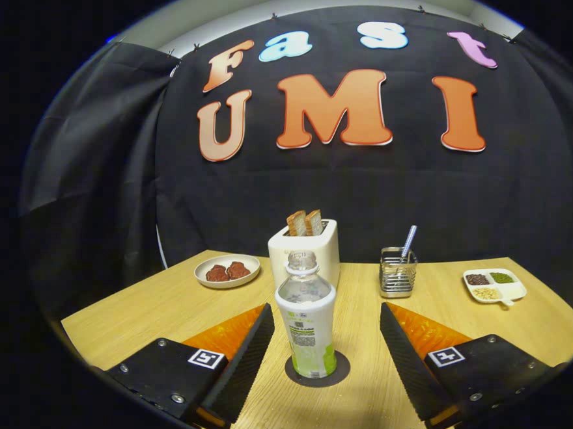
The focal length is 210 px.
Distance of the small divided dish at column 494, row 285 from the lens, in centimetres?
Looks like 26.3 centimetres.

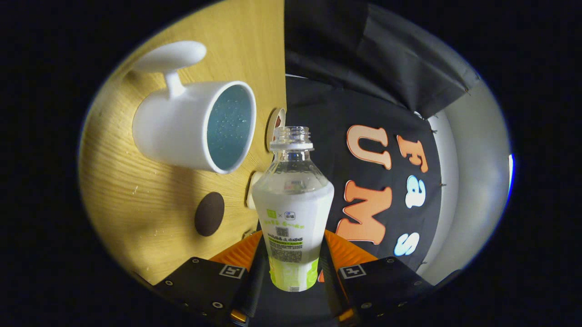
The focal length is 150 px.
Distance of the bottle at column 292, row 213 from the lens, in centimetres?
Looks like 8.4 centimetres.

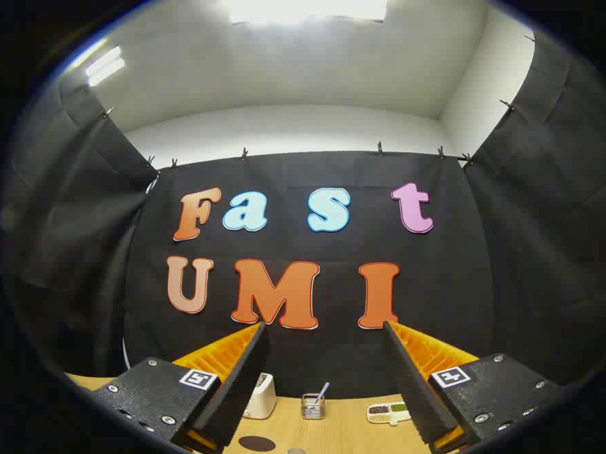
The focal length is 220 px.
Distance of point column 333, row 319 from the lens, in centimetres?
Looks like 70.6 centimetres.

